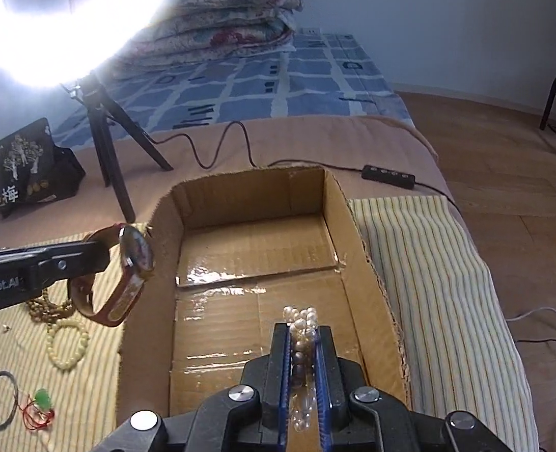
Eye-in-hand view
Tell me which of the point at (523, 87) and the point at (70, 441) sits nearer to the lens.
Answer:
point at (70, 441)
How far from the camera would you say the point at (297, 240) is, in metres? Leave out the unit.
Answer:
0.316
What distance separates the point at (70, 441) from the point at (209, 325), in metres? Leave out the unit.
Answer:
0.179
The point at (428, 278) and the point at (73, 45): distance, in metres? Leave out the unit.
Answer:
0.462
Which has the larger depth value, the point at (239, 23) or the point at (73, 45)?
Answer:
point at (239, 23)
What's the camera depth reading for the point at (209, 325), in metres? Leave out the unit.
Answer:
0.258
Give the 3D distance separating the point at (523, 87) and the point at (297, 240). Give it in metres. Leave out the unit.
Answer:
1.932
